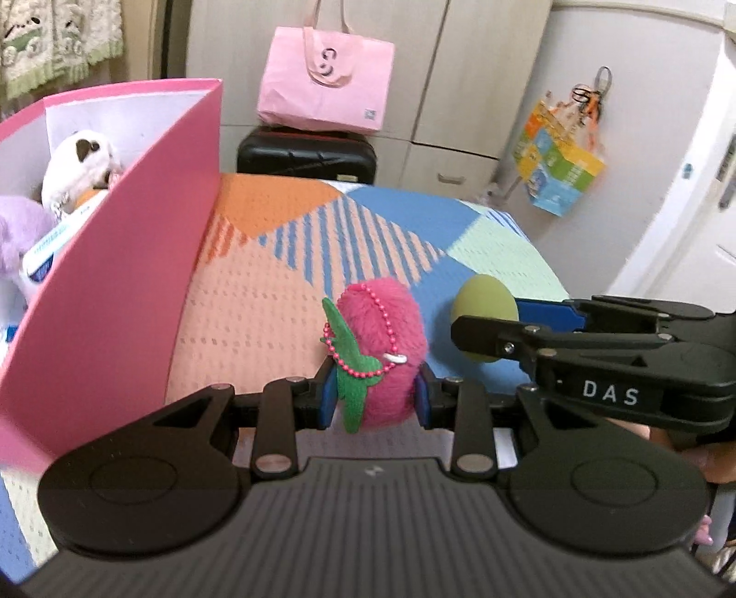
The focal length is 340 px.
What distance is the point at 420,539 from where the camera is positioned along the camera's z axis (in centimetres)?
4.1

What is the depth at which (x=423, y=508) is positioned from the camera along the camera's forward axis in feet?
0.159

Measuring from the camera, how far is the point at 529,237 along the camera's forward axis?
0.974 meters

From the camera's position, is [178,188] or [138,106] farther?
[138,106]

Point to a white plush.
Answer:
(81,168)

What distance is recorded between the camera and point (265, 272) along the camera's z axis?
238 millimetres

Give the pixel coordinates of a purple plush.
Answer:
[21, 230]

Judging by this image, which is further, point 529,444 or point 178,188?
point 178,188

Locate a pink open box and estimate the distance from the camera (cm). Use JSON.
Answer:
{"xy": [138, 258], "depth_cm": 11.5}

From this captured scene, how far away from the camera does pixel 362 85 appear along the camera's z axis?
762mm

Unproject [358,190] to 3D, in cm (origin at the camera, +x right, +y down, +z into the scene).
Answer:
(-1.4, -10.0, 36.0)

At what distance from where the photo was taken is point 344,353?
0.132 metres

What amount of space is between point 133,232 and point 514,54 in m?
1.170

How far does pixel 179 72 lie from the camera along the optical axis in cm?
77.8

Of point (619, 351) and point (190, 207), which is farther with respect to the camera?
point (190, 207)

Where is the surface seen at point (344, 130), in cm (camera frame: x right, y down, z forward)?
(-7.0, -39.8, 83.2)

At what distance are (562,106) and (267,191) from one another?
31.93 inches

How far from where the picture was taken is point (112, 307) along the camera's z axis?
0.092 meters

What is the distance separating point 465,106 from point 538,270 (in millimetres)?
861

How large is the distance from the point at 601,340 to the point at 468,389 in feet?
0.199

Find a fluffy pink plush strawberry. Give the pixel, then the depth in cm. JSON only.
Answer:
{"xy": [383, 350], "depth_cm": 12.8}
